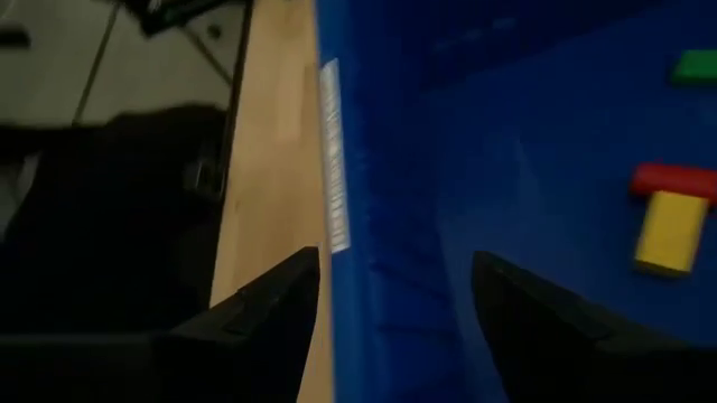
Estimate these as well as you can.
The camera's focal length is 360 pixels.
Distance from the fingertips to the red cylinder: 30.3 cm.
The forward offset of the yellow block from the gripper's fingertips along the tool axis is 14.8 cm.
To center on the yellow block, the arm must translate right.
